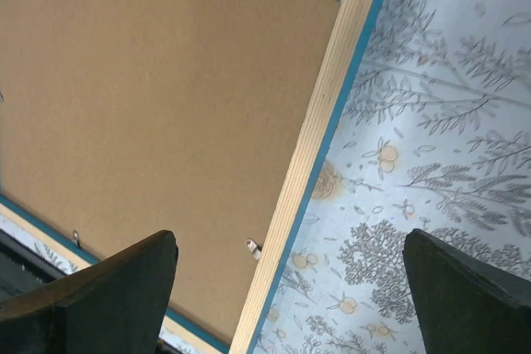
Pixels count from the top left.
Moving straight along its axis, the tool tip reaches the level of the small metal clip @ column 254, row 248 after 7.4 cm.
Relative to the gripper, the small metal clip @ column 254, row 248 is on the left.
